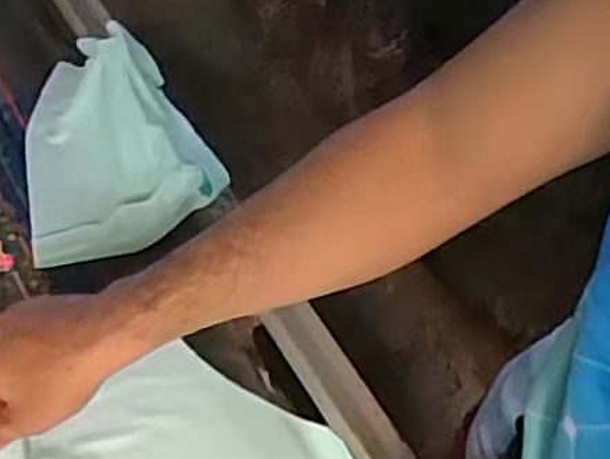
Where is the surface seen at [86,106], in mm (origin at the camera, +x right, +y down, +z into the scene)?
(-194, -110, 726)

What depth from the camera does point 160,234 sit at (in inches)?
26.61

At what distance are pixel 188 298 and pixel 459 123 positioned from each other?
0.641 ft

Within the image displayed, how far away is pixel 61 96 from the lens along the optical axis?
779 millimetres

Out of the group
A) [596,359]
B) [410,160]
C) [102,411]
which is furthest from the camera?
[102,411]

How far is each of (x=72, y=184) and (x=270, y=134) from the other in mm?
1062

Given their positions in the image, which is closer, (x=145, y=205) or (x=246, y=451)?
(x=246, y=451)

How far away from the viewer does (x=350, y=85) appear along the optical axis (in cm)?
184.7

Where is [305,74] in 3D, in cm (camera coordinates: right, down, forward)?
(0.0, -34.5, 180.0)

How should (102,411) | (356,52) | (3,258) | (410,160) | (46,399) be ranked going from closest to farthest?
1. (410,160)
2. (46,399)
3. (102,411)
4. (3,258)
5. (356,52)

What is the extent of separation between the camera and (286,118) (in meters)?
1.794

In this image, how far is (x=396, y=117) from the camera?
0.440 m

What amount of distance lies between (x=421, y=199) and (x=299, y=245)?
0.254 feet

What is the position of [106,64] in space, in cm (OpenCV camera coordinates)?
(-17.2, -14.3, 70.6)

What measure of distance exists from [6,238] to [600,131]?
1.635 ft

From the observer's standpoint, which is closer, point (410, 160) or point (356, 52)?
point (410, 160)

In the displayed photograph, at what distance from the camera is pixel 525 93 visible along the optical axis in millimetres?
378

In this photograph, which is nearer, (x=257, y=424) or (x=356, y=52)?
(x=257, y=424)

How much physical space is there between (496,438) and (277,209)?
0.274 m

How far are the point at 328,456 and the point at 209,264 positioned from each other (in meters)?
0.201

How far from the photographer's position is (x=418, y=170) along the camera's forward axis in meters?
0.440

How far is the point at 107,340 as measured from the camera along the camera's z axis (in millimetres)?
497

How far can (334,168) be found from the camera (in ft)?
1.503
